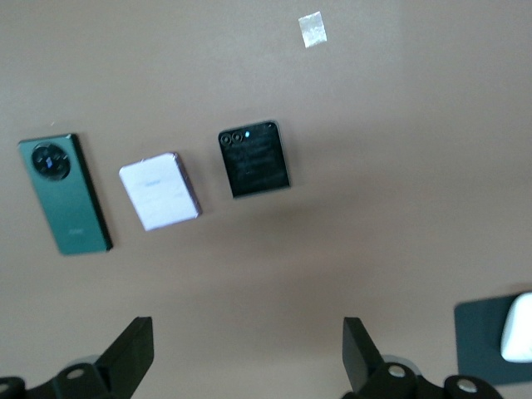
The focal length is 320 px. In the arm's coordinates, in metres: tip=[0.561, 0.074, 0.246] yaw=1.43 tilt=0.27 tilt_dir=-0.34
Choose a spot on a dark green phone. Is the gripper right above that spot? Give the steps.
Dark green phone: at (56, 165)
Going straight down, the gripper lands at: (270, 185)
Offset right in the image ≈ -0.264 m
Offset up in the image ≈ 0.028 m
Image right, in the arm's axes = (cos(yaw), sin(yaw)) = (cos(1.43), sin(1.43)) = (0.140, 0.990)
Image up, in the arm's axes = (-sin(yaw), cos(yaw)) = (-0.990, 0.140)
Move = offset right · image right + offset up · image up = -0.264 · (0.140, 0.990) + 0.028 · (-0.990, 0.140) = (-0.065, -0.257) m
Goal = tip + move = (0.561, 0.074) + (-0.065, -0.257) = (0.496, -0.183) m
Distance to move = √((-0.065)² + (-0.257)²) = 0.265 m
Lined up (within 0.02 m)? 0.265 ≥ 0.02, so no
